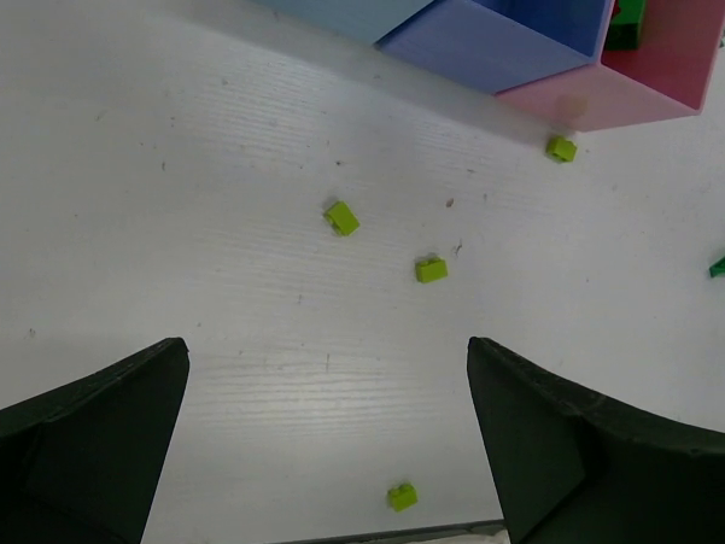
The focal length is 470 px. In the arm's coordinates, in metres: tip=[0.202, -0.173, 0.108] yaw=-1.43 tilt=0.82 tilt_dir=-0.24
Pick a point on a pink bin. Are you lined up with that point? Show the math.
Pink bin: pixel (683, 27)
Going straight down, the gripper lands at: (259, 302)
Offset right in the image ~ 0.212 m
Offset up in the image ~ 0.139 m
Image right, in the arm's axes = (cos(yaw), sin(yaw)) = (cos(-1.43), sin(-1.43)) = (0.140, -0.990)
Image up, in the arm's axes = (-sin(yaw), cos(yaw)) = (0.990, 0.140)
Move = offset right * image right + offset up * image up = 0.212 * (0.140, -0.990) + 0.139 * (0.990, 0.140) = (0.167, -0.190) m
Target = tip + move = (0.202, -0.173) + (0.167, -0.190) = (0.369, -0.363) m
Distance to move = sqrt(0.167**2 + (-0.190)**2) = 0.253 m
Lined up (within 0.02 m)? 0.253 >= 0.02, so no
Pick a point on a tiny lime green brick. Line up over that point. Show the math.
Tiny lime green brick: pixel (343, 220)
Going straight down, the gripper lands at: (259, 302)
Offset right in the image ~ 0.043 m
Offset up in the image ~ 0.040 m
Image right, in the arm's axes = (cos(yaw), sin(yaw)) = (cos(-1.43), sin(-1.43)) = (0.140, -0.990)
Image up, in the arm's axes = (-sin(yaw), cos(yaw)) = (0.990, 0.140)
Move = offset right * image right + offset up * image up = 0.043 * (0.140, -0.990) + 0.040 * (0.990, 0.140) = (0.046, -0.037) m
Target = tip + move = (0.202, -0.173) + (0.046, -0.037) = (0.248, -0.210) m
Distance to move = sqrt(0.046**2 + (-0.037)**2) = 0.059 m
Lined up already (within 0.02 m)? 0.059 >= 0.02, so no
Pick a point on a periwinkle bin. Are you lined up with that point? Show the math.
Periwinkle bin: pixel (490, 45)
Going straight down, the gripper lands at: (259, 302)
Offset right in the image ~ 0.092 m
Offset up in the image ~ 0.115 m
Image right, in the arm's axes = (cos(yaw), sin(yaw)) = (cos(-1.43), sin(-1.43)) = (0.140, -0.990)
Image up, in the arm's axes = (-sin(yaw), cos(yaw)) = (0.990, 0.140)
Move = offset right * image right + offset up * image up = 0.092 * (0.140, -0.990) + 0.115 * (0.990, 0.140) = (0.127, -0.075) m
Target = tip + move = (0.202, -0.173) + (0.127, -0.075) = (0.329, -0.248) m
Distance to move = sqrt(0.127**2 + (-0.075)**2) = 0.147 m
Lined up (within 0.02 m)? 0.147 >= 0.02, so no
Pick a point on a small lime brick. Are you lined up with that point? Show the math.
Small lime brick: pixel (431, 270)
Going straight down, the gripper lands at: (259, 302)
Offset right in the image ~ 0.097 m
Offset up in the image ~ 0.013 m
Image right, in the arm's axes = (cos(yaw), sin(yaw)) = (cos(-1.43), sin(-1.43)) = (0.140, -0.990)
Image up, in the arm's axes = (-sin(yaw), cos(yaw)) = (0.990, 0.140)
Move = offset right * image right + offset up * image up = 0.097 * (0.140, -0.990) + 0.013 * (0.990, 0.140) = (0.026, -0.094) m
Target = tip + move = (0.202, -0.173) + (0.026, -0.094) = (0.228, -0.267) m
Distance to move = sqrt(0.026**2 + (-0.094)**2) = 0.098 m
Lined up (within 0.02 m)? 0.098 >= 0.02, so no
